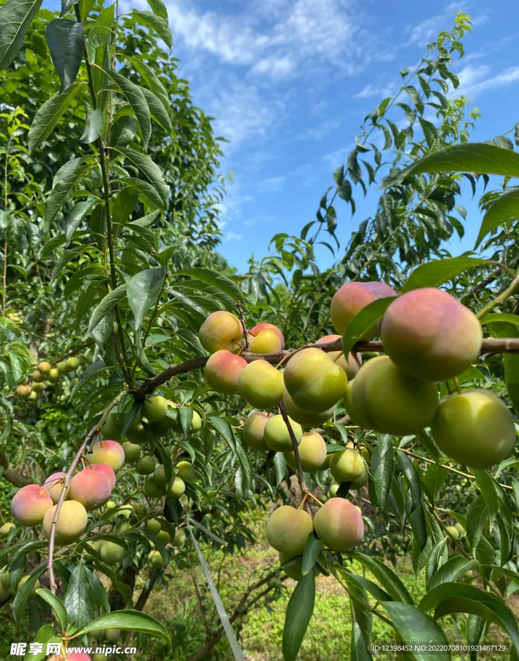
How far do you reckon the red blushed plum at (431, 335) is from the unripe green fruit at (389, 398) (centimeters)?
Taking depth into account, the red blushed plum at (431, 335) and the unripe green fruit at (389, 398) are 4.3 centimeters apart.
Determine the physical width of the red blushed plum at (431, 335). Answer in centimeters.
Edge to edge, the red blushed plum at (431, 335) spans 4.9 centimeters.
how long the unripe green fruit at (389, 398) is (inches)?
Tip to tip, the unripe green fruit at (389, 398) measures about 1.9 inches.
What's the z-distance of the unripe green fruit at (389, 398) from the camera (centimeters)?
The camera is separated from the unripe green fruit at (389, 398) by 26.8 centimeters.
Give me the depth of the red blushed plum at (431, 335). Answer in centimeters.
Measured from the camera, the red blushed plum at (431, 335) is 24.4 centimeters away.
